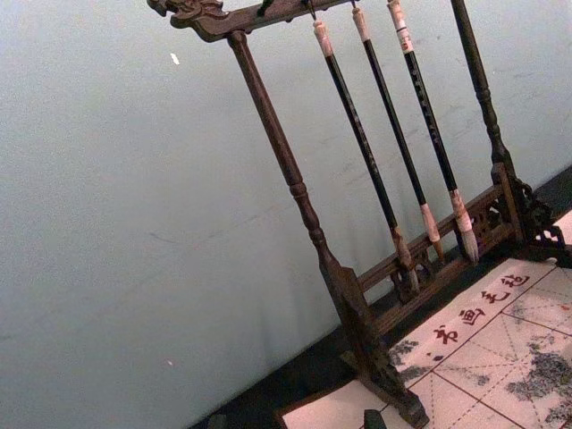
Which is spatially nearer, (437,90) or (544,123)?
(437,90)

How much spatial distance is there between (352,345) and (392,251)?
18.0cm

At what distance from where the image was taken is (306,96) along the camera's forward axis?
0.367 m

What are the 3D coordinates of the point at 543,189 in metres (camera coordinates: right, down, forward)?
(0.349, -0.027, 0.475)

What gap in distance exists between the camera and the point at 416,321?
1.073 feet

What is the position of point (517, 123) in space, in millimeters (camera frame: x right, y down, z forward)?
(313, -116, 475)

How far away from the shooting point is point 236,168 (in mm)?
349

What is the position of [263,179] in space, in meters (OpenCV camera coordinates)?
(-0.025, -0.031, 0.361)

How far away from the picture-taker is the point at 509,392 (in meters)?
0.235

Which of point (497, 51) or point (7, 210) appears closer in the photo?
point (7, 210)

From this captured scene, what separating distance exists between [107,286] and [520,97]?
1.805 ft

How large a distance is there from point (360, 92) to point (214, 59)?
16.2cm

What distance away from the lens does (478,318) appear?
0.296 m

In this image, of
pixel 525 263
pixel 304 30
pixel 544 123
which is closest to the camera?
pixel 525 263

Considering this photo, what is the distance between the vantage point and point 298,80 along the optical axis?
363mm

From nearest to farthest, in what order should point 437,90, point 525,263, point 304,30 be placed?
1. point 525,263
2. point 304,30
3. point 437,90

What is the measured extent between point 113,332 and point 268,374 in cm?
16.8

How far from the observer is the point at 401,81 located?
404mm

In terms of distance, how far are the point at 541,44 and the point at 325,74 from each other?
0.330 m

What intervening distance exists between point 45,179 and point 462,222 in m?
0.359

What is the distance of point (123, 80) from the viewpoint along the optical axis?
0.305m

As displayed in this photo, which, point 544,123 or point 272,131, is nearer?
point 272,131

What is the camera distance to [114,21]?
0.297 m
